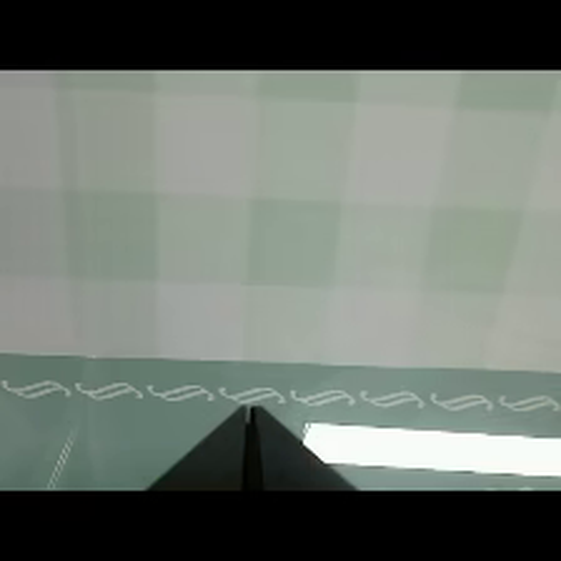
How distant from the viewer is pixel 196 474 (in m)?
0.138

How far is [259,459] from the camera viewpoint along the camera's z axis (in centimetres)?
16.3

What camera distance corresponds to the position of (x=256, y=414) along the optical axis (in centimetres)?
18.8

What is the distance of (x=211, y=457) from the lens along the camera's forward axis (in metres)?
0.149

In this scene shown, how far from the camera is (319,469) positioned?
0.142 m
